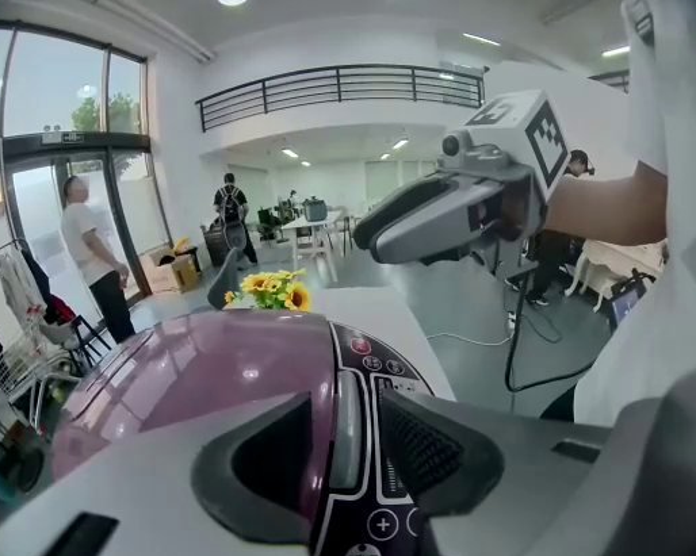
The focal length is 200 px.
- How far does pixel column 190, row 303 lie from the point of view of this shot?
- 233 cm.
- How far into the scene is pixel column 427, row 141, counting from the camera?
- 467 cm.
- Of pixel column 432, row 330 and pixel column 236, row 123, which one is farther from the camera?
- Pixel column 236, row 123.
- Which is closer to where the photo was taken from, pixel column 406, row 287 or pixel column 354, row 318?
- Pixel column 354, row 318.
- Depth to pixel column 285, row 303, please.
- 45 cm.
